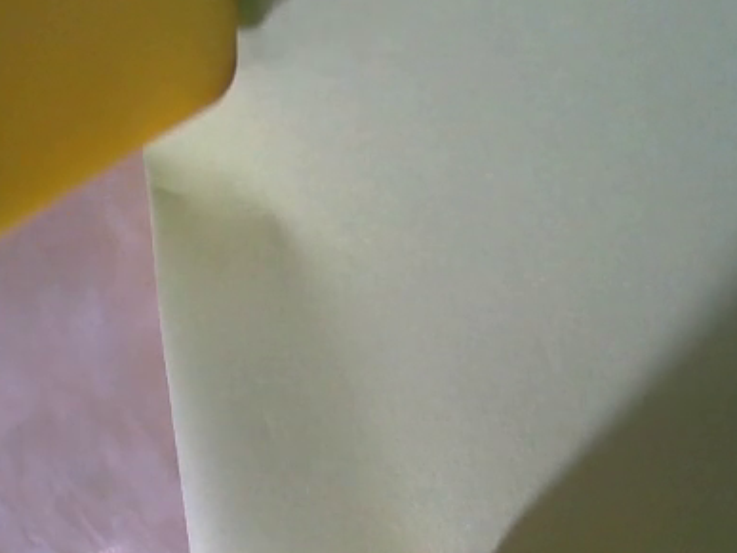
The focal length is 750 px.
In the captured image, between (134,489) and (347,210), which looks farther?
(134,489)

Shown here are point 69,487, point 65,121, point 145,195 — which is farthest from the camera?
point 69,487

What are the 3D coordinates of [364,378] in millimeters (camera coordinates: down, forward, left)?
(13, 92, 0)

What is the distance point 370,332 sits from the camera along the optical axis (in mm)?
89

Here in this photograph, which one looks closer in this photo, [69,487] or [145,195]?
[145,195]

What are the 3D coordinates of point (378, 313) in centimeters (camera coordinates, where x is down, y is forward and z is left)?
(0.4, 8.8, -0.1)

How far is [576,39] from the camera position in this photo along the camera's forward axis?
65 mm

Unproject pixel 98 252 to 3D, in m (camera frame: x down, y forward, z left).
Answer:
(-0.003, 0.126, 0.042)

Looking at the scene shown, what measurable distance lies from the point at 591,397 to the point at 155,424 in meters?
0.081

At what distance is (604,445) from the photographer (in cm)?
7.1

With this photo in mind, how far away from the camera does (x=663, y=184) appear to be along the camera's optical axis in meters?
0.062

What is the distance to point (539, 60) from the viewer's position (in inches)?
2.68

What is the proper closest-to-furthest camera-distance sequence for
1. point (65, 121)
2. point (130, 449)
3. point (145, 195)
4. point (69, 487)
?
1. point (65, 121)
2. point (145, 195)
3. point (130, 449)
4. point (69, 487)

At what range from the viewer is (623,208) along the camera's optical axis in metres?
0.065

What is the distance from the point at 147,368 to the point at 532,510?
70 mm

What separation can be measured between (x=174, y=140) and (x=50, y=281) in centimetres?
4.8

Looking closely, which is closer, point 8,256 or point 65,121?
point 65,121

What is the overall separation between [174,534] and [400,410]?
0.064 metres

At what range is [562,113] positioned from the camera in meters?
0.067

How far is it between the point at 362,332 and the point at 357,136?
0.90 inches

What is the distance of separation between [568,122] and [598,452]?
32mm

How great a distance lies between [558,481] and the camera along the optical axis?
7.6 cm

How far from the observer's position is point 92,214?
12.4cm
